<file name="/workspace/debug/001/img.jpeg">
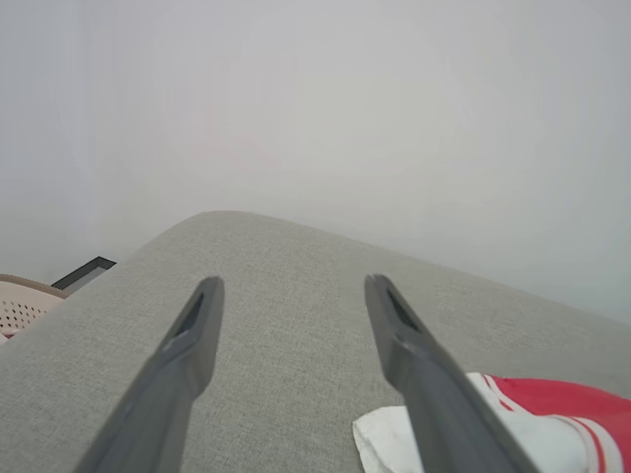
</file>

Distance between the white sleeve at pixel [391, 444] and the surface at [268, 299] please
Approx. 0.159 m
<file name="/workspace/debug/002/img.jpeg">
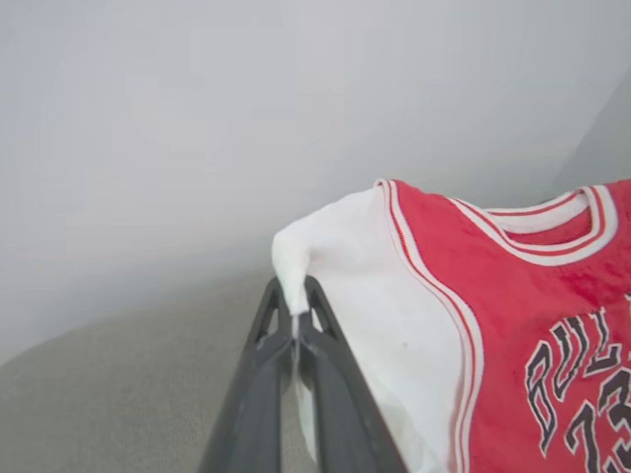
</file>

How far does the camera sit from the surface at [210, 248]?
Approx. 0.518 m
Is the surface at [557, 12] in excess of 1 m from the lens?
No
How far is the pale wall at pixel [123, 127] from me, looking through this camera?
Approx. 0.350 m
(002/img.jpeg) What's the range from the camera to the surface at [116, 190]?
Approx. 0.401 m
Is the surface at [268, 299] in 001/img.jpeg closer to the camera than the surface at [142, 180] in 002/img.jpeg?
Yes
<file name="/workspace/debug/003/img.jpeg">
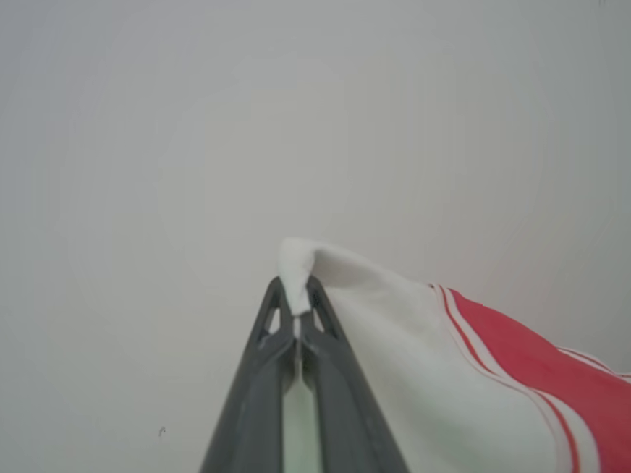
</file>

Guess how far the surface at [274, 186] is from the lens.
Approx. 0.294 m
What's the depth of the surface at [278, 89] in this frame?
Approx. 0.298 m
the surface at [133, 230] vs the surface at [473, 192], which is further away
The surface at [473, 192]
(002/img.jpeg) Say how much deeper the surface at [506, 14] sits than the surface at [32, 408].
Approx. 0.068 m
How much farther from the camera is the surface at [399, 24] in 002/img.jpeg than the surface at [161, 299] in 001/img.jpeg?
0.061 m
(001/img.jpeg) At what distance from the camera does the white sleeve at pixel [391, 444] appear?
Approx. 0.207 m
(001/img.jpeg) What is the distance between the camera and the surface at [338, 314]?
Approx. 0.319 m
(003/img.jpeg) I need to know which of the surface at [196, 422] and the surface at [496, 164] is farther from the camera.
The surface at [496, 164]
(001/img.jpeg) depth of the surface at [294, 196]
Approx. 0.617 m
